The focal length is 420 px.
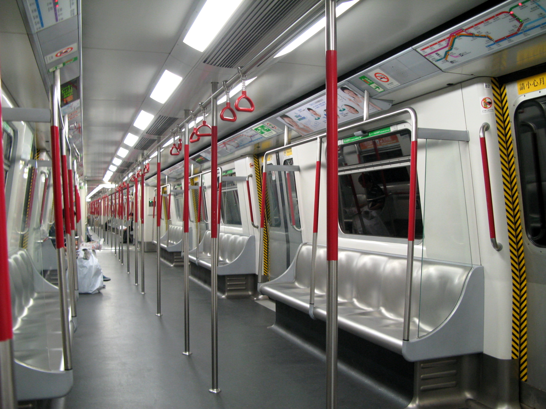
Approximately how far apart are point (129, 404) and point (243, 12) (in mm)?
2954

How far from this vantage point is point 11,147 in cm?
232

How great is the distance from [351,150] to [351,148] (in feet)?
0.08

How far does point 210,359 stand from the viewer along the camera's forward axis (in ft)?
13.8

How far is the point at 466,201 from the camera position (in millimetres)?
3381

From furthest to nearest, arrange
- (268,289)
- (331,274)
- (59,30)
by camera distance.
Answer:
(268,289), (59,30), (331,274)

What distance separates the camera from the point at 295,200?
6.21 meters

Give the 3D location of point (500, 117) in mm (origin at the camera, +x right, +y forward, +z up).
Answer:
(1763, 3291, 674)

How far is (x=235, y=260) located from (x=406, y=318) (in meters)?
4.53

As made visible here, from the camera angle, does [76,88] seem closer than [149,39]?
No

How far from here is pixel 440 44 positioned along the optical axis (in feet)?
9.41

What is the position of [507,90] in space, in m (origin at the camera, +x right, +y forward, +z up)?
(1.82, 3.29, 0.89)

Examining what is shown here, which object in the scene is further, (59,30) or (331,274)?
(59,30)

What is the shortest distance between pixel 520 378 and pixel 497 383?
180mm

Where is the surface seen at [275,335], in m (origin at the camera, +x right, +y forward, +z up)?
(0.03, 5.04, -1.56)

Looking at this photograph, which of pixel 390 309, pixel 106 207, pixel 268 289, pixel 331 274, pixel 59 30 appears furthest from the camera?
pixel 106 207

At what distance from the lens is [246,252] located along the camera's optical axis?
7.37 m

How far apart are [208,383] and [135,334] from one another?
1.89 m

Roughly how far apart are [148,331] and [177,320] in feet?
1.93

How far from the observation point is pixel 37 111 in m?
2.35

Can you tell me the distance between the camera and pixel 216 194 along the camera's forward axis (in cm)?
354

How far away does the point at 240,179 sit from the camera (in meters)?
7.72

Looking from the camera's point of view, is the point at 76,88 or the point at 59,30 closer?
the point at 59,30
